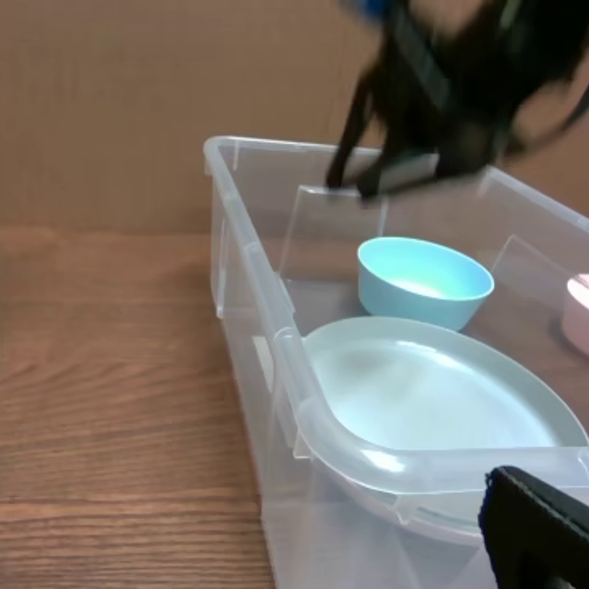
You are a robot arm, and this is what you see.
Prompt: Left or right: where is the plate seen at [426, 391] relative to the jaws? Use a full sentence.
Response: The plate seen at [426, 391] is positioned to the gripper's right.

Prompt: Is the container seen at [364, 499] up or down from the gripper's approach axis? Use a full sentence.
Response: For pointing at the container seen at [364, 499], the required vertical shift in the gripper's own frame is down.

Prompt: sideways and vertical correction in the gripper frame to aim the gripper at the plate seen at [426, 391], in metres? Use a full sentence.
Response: The in-plane displacement from the gripper axis to the plate seen at [426, 391] amounts to 0.143 metres to the right and 0.156 metres down.

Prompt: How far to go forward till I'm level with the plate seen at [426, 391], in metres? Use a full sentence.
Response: Measured along the approach axis, the fingertips are short of the plate seen at [426, 391] by 0.241 metres.

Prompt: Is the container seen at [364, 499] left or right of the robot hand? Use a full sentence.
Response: The container seen at [364, 499] lies to the gripper's right.

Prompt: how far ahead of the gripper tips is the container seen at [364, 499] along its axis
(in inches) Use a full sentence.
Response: Counting only the direction the gripper points, the container seen at [364, 499] is ahead of the jaw tips by 1.8 inches.

